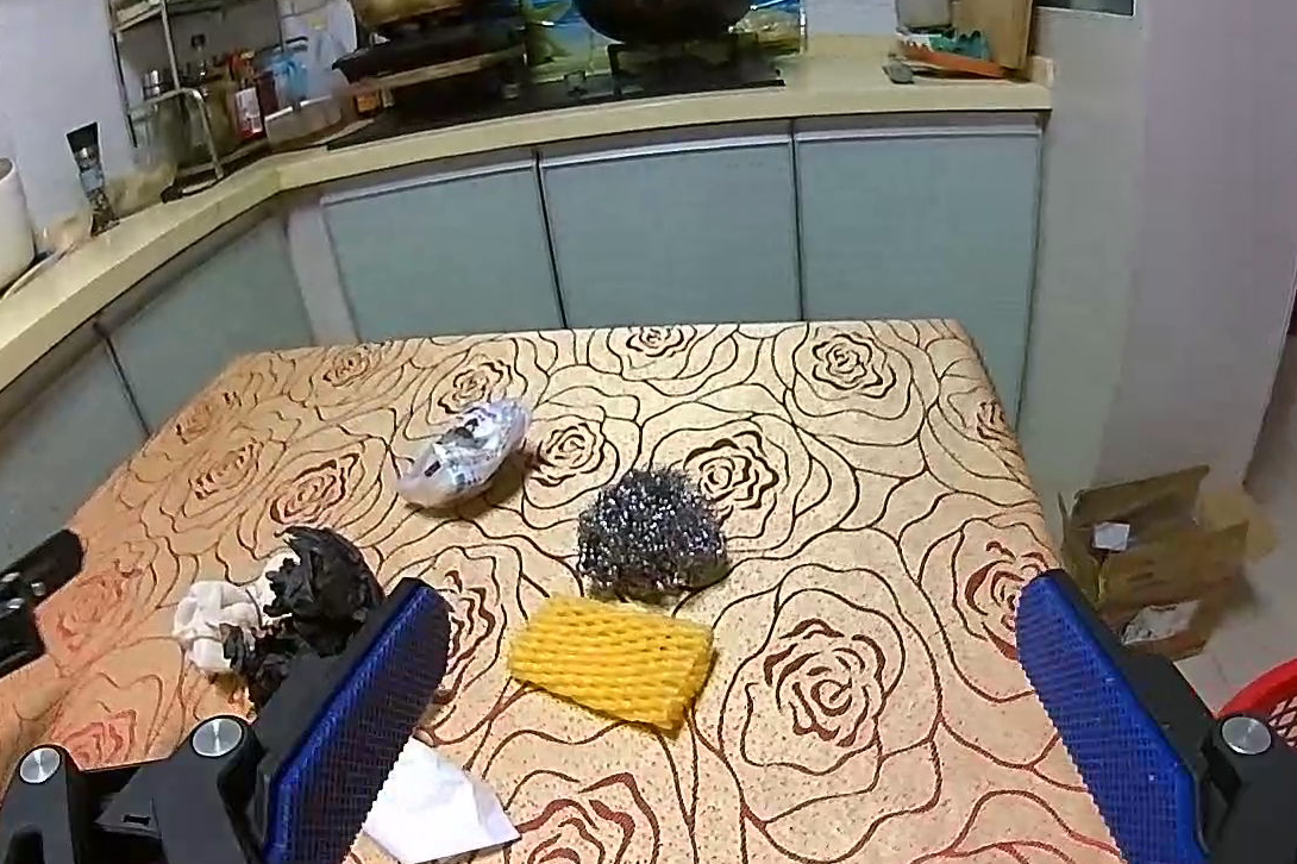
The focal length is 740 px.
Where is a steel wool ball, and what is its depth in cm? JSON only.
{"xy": [649, 533], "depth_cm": 30.9}
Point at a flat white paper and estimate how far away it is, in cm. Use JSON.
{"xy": [434, 813], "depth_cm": 20.9}
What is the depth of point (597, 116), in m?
0.962
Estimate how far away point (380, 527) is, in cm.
37.3
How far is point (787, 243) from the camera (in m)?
1.062
